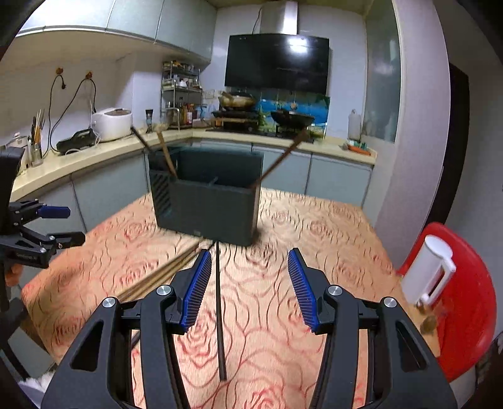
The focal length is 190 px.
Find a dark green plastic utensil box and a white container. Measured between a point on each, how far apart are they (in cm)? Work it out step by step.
Dark green plastic utensil box: at (210, 202), depth ≈ 32.5 cm
White container: at (355, 120), depth ≈ 125.0 cm
Difference across the image ≈ 112.2 cm
Depth difference = 125.0 - 32.5 = 92.5 cm
Total distance = sqrt(difference across the image^2 + depth difference^2) = sqrt(112.2^2 + 92.5^2) = 145.4 cm
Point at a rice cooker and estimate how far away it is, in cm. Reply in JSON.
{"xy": [112, 124], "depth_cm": 86.3}
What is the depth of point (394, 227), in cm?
78.6
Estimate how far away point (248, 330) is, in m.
0.204
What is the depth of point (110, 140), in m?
0.917
